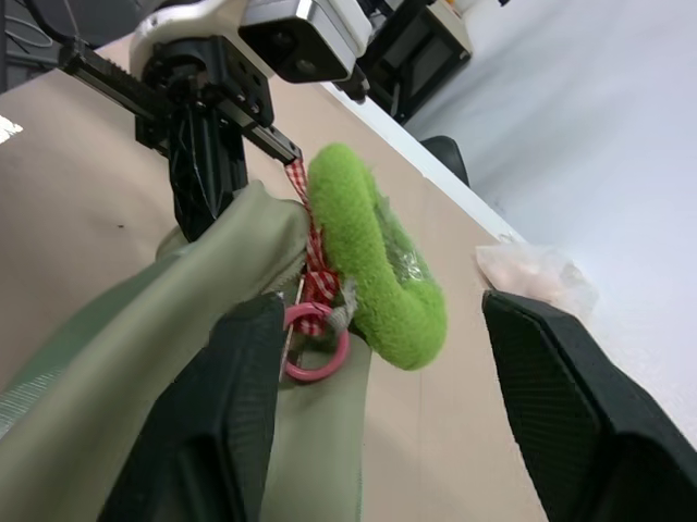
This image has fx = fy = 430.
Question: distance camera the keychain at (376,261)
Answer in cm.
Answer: Its depth is about 12.8 centimeters.

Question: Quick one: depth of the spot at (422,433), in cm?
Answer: 34.6 centimeters.

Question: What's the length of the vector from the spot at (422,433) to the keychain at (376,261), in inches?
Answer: About 10.4 inches, straight-line.

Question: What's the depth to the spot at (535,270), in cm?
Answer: About 60.5 centimeters.

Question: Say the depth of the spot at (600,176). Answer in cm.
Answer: It's roughly 86.8 centimeters from the lens.

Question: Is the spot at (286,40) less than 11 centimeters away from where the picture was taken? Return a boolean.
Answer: false

